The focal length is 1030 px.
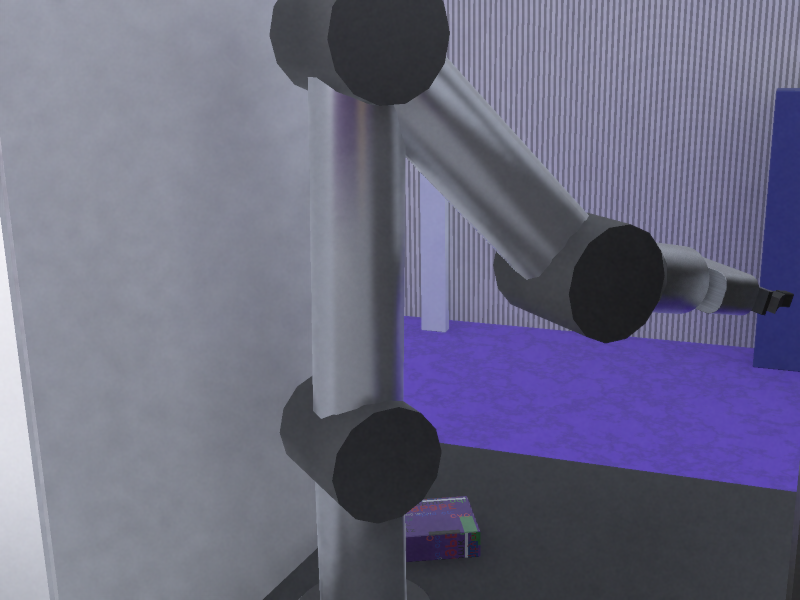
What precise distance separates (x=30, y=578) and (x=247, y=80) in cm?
40.0

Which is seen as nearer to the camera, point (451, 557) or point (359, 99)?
point (359, 99)

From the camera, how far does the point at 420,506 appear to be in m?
1.024

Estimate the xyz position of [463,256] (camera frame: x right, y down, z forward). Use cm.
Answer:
(26.9, -18.4, 437.2)

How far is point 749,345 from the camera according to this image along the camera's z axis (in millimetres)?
4061

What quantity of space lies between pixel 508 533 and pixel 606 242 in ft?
1.277

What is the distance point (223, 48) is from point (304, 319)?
0.863ft

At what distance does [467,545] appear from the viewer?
978 millimetres

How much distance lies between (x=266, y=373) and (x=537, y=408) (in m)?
2.703

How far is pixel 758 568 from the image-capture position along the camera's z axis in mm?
955

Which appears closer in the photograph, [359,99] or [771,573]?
[359,99]

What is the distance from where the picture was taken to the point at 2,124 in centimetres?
59.5

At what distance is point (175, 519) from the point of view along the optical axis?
78.9 centimetres

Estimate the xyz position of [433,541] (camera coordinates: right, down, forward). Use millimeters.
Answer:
(32, 228, 973)

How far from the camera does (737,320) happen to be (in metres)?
4.050

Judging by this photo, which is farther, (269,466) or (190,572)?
(269,466)

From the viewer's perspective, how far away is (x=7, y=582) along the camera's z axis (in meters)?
0.693
